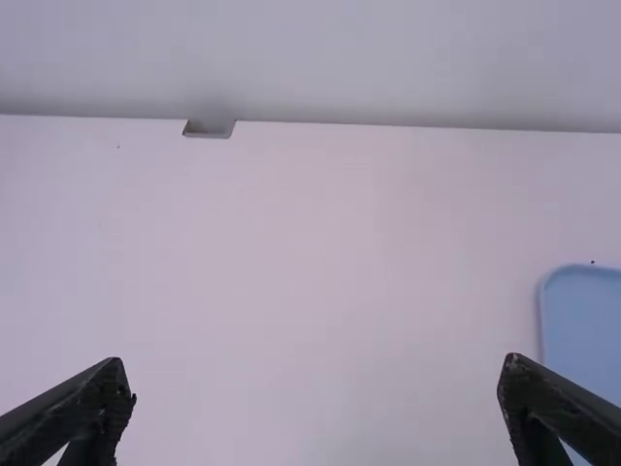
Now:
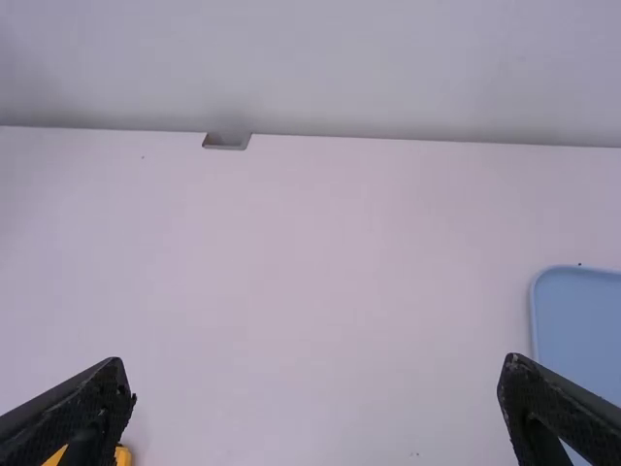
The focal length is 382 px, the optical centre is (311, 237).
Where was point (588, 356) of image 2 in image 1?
[602, 363]
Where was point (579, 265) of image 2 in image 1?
[592, 263]
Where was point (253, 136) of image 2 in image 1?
[238, 123]
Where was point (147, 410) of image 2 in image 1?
hidden
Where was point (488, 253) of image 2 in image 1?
[493, 251]
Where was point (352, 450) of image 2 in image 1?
out of view
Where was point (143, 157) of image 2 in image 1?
[117, 147]
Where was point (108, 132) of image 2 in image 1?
[77, 119]
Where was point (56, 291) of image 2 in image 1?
[22, 298]
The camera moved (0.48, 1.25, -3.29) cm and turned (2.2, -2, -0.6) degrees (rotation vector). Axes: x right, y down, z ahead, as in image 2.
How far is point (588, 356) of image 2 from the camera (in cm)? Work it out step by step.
Same point in image 1: (602, 363)
Lens distortion: small
Without the rotation = (602, 363) rotated by (-2.2, 2, 0.6) degrees = (626, 387)
Disparity in x = 626 - 588 = 38 px
Pixels from centre = 626 - 311 = 315 px
Depth = (focal length * move right - pixels from centre * move ahead) / disparity = (382 * 0.48 - 315 * (-3.29)) / 38 = (183.36 - (-1036.35)) / 38 = 1219.71 / 38 = 32.1 cm
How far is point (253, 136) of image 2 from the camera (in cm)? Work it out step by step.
Same point in image 1: (238, 123)
Lens distortion: small
Without the rotation = (238, 123) rotated by (-2.2, 2, 0.6) degrees = (254, 139)
Disparity in y = 139 - 136 = 3 px, too small to triangulate
Estimated depth ≈ 51.8 cm
